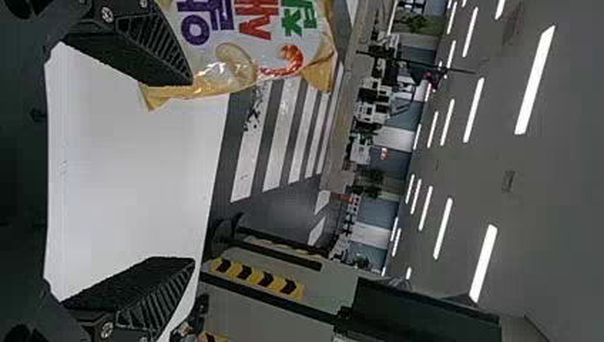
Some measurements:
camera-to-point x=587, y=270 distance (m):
2.16
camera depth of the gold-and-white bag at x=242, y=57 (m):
0.33
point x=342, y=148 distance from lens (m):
7.61
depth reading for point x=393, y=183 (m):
14.92
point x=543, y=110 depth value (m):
3.29
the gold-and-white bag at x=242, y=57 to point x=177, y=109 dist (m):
0.31
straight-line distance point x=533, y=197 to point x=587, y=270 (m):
1.06
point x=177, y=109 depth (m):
0.58
